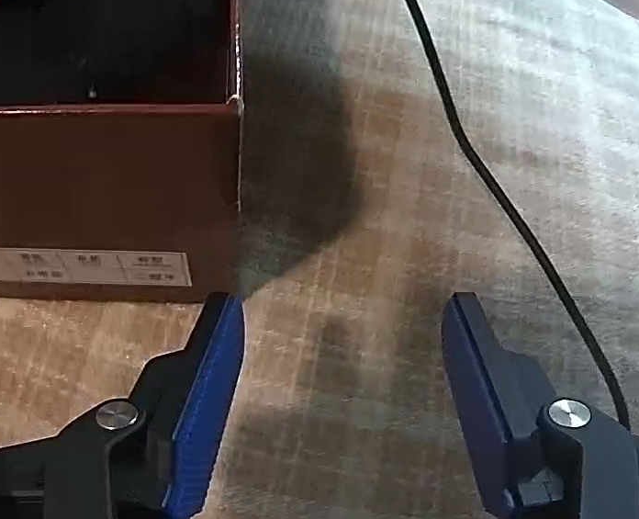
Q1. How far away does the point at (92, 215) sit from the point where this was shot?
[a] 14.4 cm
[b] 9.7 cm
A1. [a]

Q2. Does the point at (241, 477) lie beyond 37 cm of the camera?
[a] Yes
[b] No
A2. [b]

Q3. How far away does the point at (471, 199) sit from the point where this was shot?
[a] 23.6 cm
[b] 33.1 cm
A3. [a]

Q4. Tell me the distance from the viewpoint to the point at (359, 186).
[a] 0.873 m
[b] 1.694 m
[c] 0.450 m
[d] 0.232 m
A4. [d]

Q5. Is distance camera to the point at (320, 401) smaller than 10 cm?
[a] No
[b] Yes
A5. [a]

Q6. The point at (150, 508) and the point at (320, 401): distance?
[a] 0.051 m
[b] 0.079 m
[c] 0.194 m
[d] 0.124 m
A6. [d]

